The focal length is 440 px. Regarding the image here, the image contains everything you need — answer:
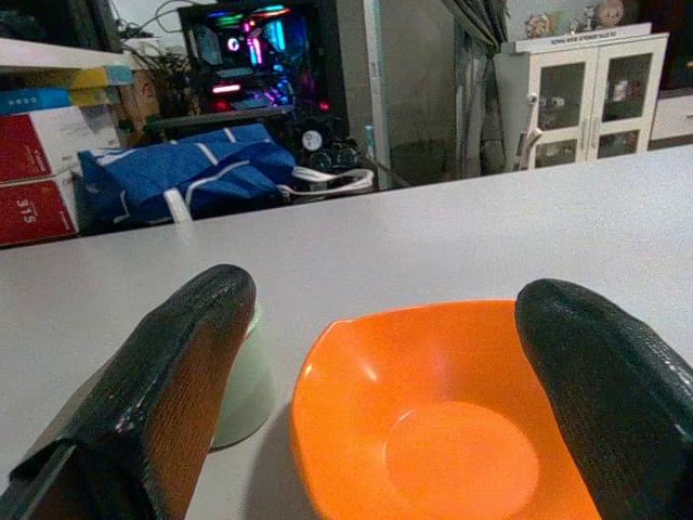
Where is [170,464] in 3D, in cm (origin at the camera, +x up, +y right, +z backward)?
(-3.0, -2.7, -6.5)

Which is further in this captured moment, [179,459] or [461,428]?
[461,428]

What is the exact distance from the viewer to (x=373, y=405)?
0.929 feet

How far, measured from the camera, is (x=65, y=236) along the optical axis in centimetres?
78.7

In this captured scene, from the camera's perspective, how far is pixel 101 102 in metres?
0.89

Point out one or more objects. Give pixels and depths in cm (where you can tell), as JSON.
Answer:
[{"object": "lit computer", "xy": [255, 49]}, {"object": "cup", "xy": [247, 379], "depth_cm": 28.7}, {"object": "bowl", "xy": [444, 434], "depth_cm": 27.3}]

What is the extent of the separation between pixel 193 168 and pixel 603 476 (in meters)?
0.79

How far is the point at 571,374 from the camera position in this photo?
0.08m

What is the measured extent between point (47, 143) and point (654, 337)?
0.90 m

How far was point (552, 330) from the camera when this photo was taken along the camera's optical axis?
0.285ft

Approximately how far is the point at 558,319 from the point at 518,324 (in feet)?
0.06

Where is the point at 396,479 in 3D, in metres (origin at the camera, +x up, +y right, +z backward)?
(-0.126, 0.026, -0.251)

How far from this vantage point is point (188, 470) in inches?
2.81

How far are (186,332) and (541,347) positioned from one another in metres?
0.07

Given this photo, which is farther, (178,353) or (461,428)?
(461,428)

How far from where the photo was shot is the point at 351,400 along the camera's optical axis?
0.27m

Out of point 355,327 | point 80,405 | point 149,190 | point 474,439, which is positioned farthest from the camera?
point 149,190

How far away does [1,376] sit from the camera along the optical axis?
1.271 ft
